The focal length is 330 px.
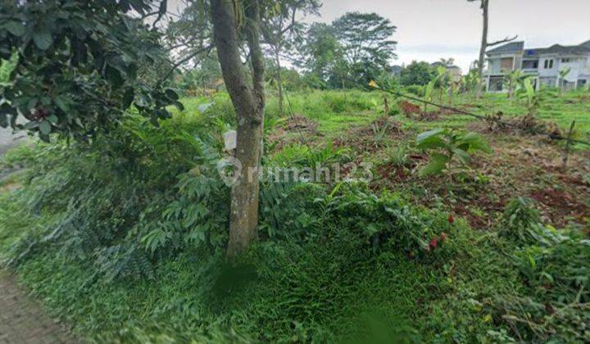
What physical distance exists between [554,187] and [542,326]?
1957 mm

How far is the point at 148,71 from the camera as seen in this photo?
8.19 feet

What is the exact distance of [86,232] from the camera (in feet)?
9.94

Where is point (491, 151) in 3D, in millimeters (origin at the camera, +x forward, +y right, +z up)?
(3209, 1901, 194)

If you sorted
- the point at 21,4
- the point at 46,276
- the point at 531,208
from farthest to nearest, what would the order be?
the point at 46,276
the point at 531,208
the point at 21,4

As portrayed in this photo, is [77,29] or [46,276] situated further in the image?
[46,276]

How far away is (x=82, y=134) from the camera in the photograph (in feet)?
8.00

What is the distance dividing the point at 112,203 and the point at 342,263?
2.35 m

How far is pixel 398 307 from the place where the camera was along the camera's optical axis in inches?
80.1

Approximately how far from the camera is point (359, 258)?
7.81 feet

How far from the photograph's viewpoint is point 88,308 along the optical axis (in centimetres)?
249

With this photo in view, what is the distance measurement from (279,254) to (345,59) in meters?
2.54

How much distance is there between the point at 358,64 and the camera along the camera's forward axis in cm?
518

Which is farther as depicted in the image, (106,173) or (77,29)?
(106,173)

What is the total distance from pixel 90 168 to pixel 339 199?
2.43 m

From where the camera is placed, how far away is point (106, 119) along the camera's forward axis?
239 cm

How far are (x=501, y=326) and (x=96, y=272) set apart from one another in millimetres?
2915

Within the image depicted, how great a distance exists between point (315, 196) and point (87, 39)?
1.98 m

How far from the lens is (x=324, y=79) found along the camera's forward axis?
12.4 feet

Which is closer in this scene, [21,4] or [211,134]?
[21,4]

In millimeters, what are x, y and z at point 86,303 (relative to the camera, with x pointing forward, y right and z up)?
(2539, -1598, -1008)

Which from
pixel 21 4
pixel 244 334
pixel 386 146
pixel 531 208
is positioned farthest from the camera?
pixel 386 146

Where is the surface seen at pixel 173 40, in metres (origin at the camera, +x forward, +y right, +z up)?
(2.63, -0.96, 1.04)
